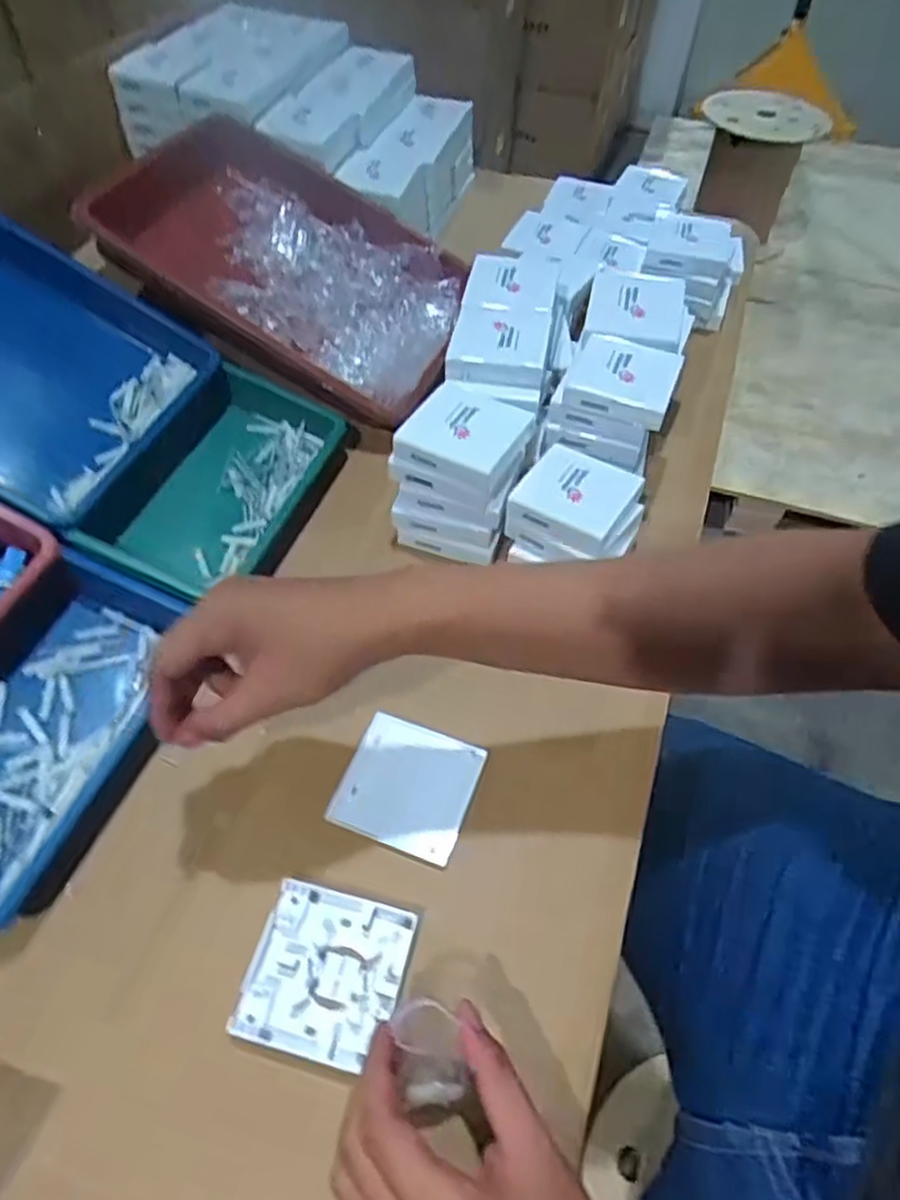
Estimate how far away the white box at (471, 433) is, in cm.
58.7
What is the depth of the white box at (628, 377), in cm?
62.7
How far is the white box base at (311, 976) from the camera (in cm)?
43.0
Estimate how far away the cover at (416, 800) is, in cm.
50.0
